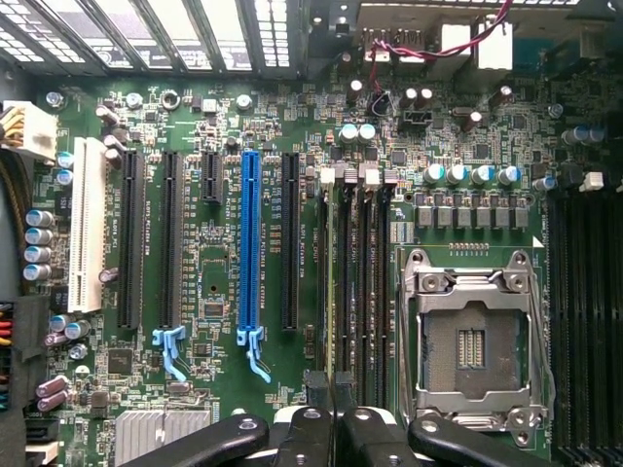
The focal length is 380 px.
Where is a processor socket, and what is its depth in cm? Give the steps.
Location: (472, 335)
Edges: (400, 345), (545, 349)
Span in pixels = √((545 − 400)² + (349 − 345)²) = 145 px
Real span ≈ 7.8 cm
Distance from the camera = focal length × real span ÷ span in pixels = 380 × 7.8 ÷ 145 = 20.4 cm
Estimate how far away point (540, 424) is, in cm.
20.2
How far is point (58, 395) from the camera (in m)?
0.192
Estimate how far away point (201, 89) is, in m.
0.208
